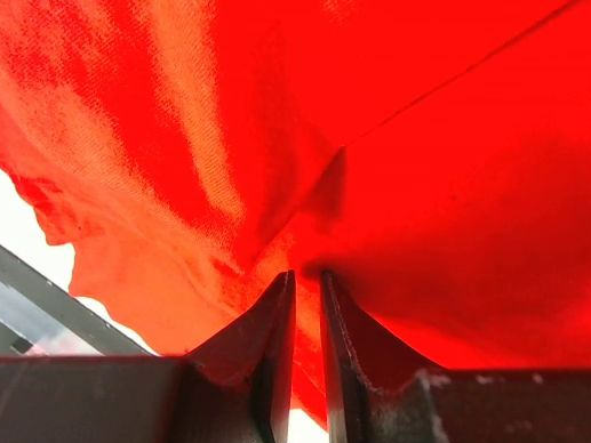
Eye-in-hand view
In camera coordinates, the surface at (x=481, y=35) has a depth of 6.9 centimetres.
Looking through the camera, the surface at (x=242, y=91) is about 9.0 centimetres away.
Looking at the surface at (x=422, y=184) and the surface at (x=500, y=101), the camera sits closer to the surface at (x=500, y=101).
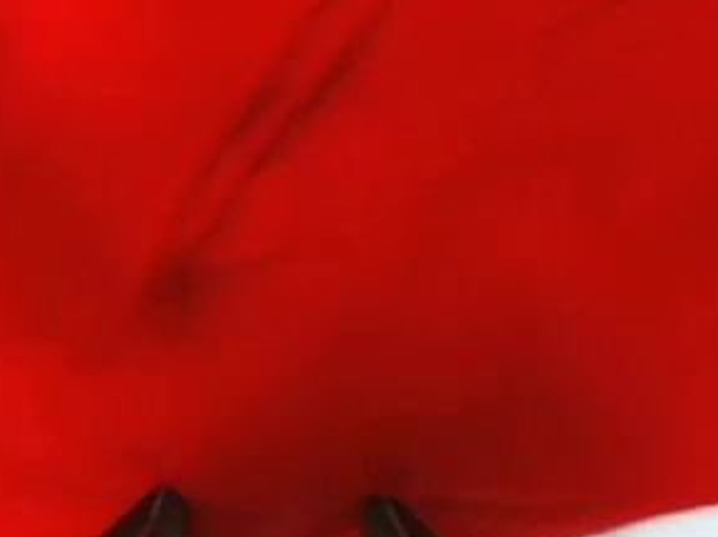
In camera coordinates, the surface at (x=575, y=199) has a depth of 12.4 centimetres.
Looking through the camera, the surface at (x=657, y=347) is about 12.9 centimetres away.
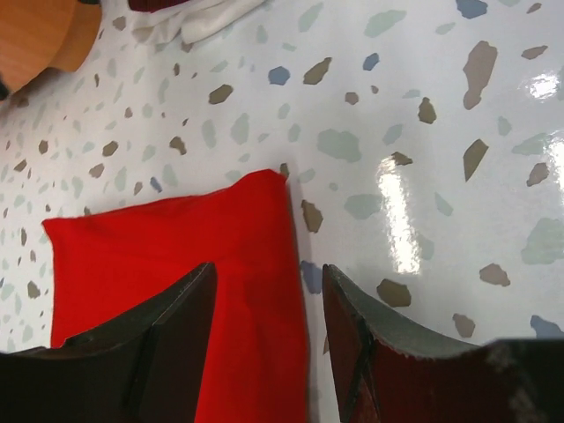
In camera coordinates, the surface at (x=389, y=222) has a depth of 16.4 centimetres.
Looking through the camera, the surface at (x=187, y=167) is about 23.6 centimetres away.
